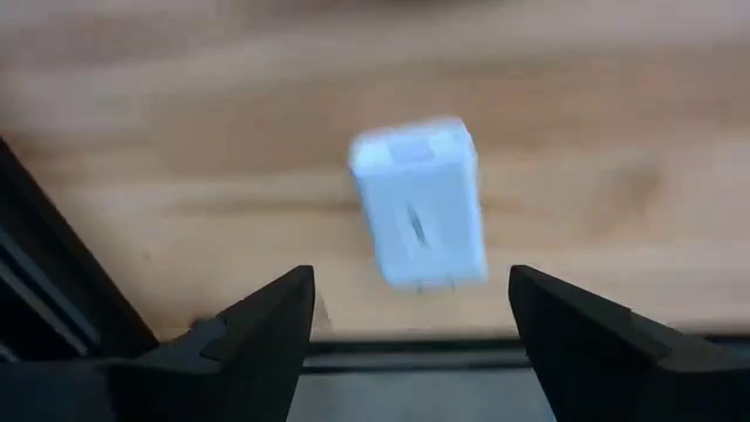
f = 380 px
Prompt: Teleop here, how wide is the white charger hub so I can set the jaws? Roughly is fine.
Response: 34 mm.

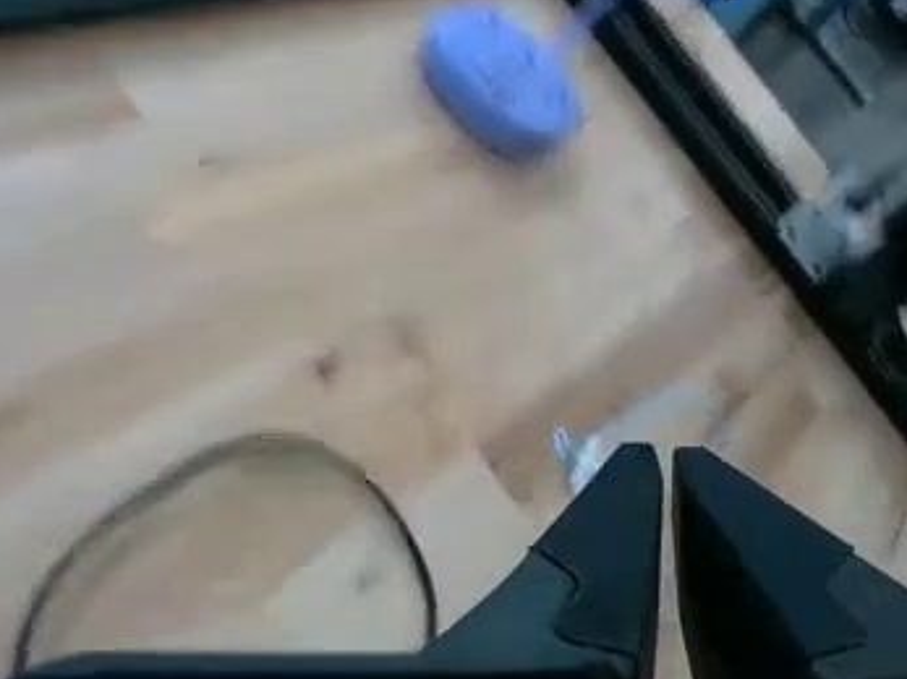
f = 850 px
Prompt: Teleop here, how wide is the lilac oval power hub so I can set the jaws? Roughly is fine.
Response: 108 mm.

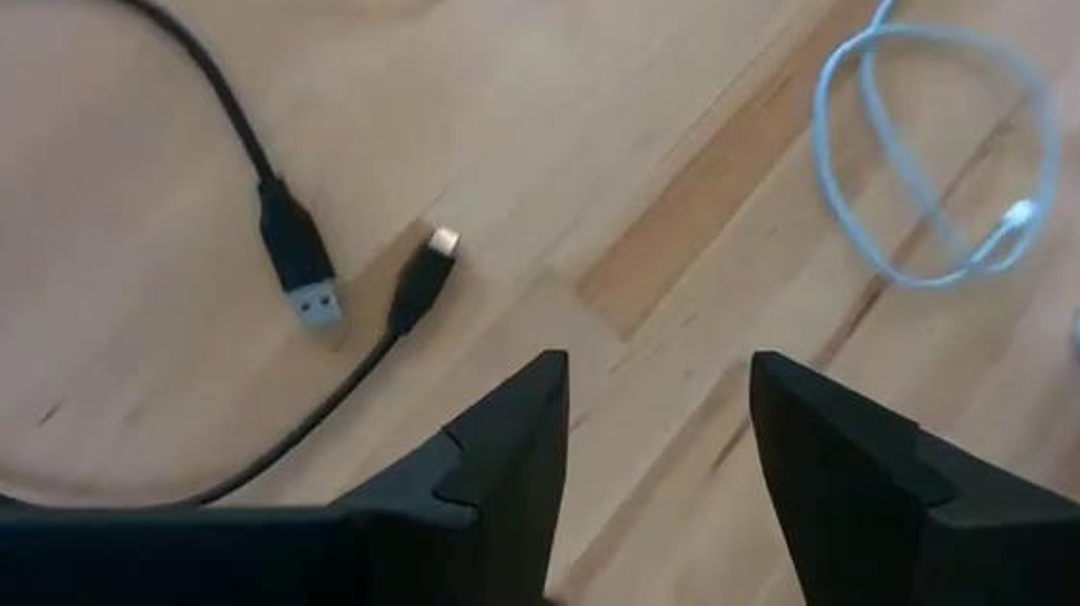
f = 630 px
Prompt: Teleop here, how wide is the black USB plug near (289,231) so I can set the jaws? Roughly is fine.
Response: 15 mm.

